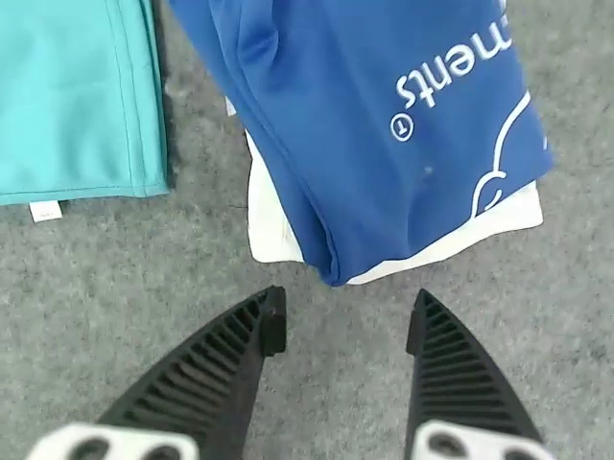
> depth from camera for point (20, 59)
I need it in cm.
Roughly 22.2 cm
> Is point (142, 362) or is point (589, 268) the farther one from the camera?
Point (589, 268)
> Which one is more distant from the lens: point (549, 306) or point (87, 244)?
Point (549, 306)
